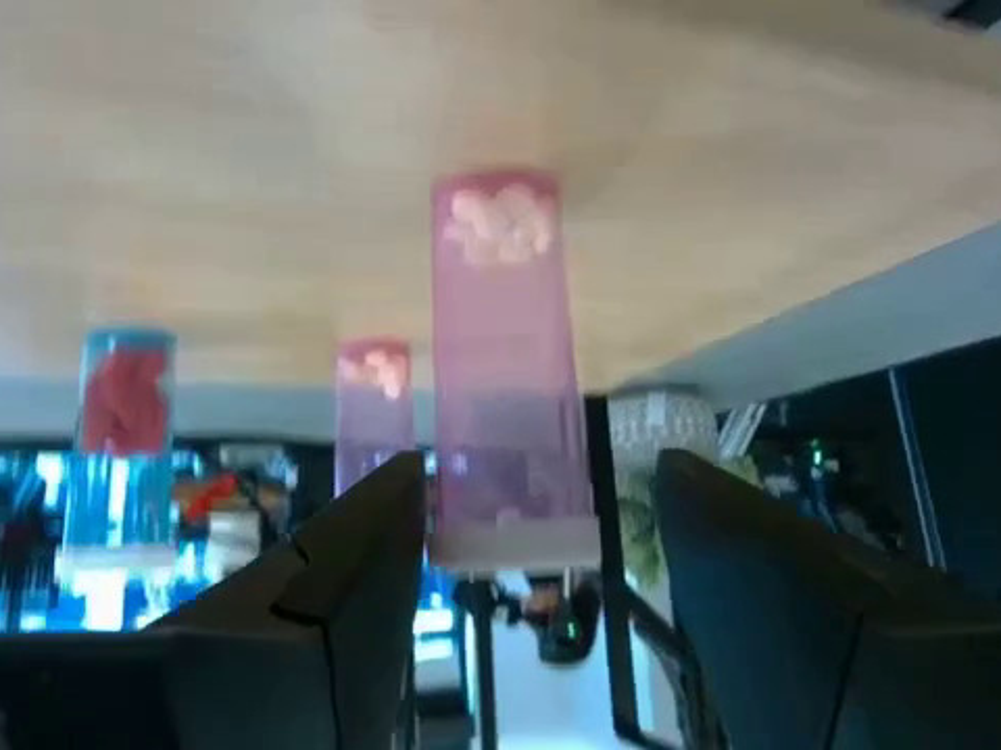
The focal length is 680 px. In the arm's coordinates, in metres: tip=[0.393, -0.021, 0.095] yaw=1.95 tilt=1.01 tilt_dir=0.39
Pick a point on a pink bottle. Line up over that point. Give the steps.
Pink bottle: pixel (507, 357)
Going straight down, the gripper lands at: (558, 489)
Error right in the image ≈ -0.008 m
Error up in the image ≈ 0.005 m
Image right, in the arm's axes = (cos(yaw), sin(yaw)) = (cos(1.95), sin(1.95)) = (-0.370, 0.929)
Image up, in the arm's axes = (-sin(yaw), cos(yaw)) = (-0.929, -0.370)
Move = error right × image right + error up × image up = -0.008 × (-0.370, 0.929) + 0.005 × (-0.929, -0.370) = (-0.002, -0.009) m
Target = tip + move = (0.393, -0.021) + (-0.002, -0.009) = (0.391, -0.030) m
Length of the move = √((-0.002)² + (-0.009)²) = 0.009 m
Lined up before the move (within 0.02 m)? 0.009 < 0.02, so yes
